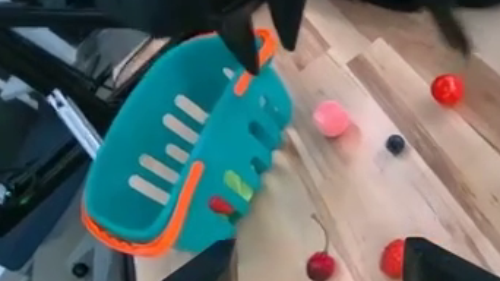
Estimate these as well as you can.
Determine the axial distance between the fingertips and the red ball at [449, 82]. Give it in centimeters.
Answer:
about 28.6 cm
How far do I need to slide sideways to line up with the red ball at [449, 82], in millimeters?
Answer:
124 mm to the right
